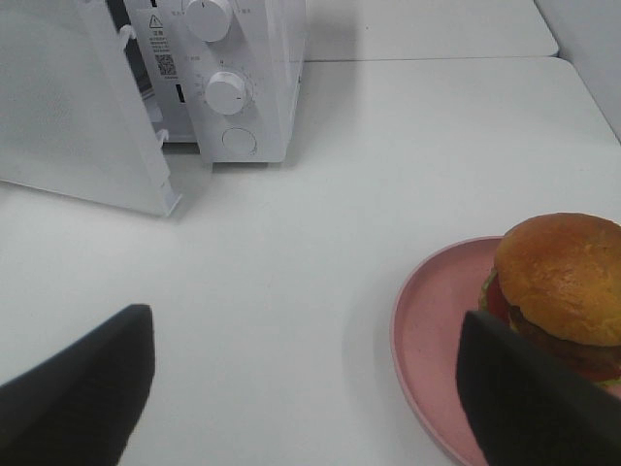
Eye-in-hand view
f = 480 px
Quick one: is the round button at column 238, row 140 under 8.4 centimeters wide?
yes

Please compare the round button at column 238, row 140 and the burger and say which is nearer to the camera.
the burger

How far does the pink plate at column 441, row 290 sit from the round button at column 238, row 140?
26 centimeters

